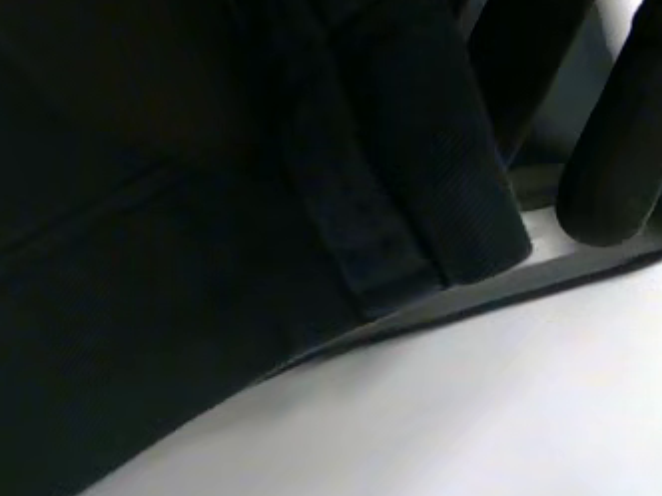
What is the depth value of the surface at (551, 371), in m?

Roughly 0.243 m from the viewpoint.

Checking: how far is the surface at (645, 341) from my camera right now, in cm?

Roughly 26.9 cm.

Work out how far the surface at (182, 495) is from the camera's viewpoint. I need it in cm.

I'd estimate 17.7 cm.

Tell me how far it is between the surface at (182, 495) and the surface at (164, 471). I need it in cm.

Around 0.7 cm, point to point.

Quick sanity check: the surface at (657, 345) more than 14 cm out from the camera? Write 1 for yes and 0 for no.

1

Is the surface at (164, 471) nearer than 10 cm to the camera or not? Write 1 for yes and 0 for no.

0

